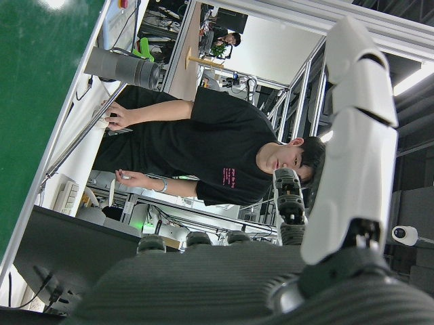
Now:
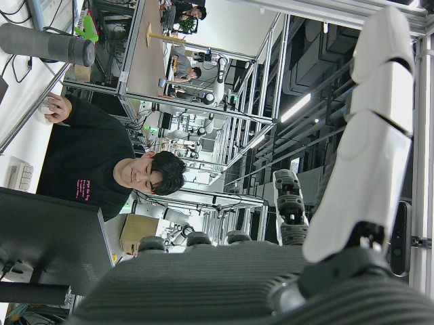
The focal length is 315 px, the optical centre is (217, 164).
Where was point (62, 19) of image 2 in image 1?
[123, 39]
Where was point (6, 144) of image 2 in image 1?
[61, 162]
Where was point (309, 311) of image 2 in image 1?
on the gripper
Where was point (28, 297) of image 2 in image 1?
out of view
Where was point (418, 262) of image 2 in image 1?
out of view
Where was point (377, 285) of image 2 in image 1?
on the gripper
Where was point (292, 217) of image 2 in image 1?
on the gripper
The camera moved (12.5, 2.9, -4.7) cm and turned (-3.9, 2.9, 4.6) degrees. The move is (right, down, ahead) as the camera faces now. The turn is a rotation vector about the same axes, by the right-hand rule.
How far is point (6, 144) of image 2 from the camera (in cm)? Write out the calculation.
Same point in image 1: (61, 162)
Lens distortion: small
Corrected for the turn = (61, 162) rotated by (3.9, -2.9, -4.6) degrees = (40, 154)
Parallax in x = 40 − 6 = 34 px
Pixels from centre = 40 − 217 = -177 px
Depth = (focal length × move right − pixels from centre × move ahead) / parallax = (315 × 12.5 − (-177) × (-4.7)) / 34 = (3937.5 − 831.9) / 34 = 3105.6 / 34 = 91.3 cm
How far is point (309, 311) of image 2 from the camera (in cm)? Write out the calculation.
Same point in image 1: it moves with the camera, so can't triangulate
Estimated depth ≈ 9.3 cm
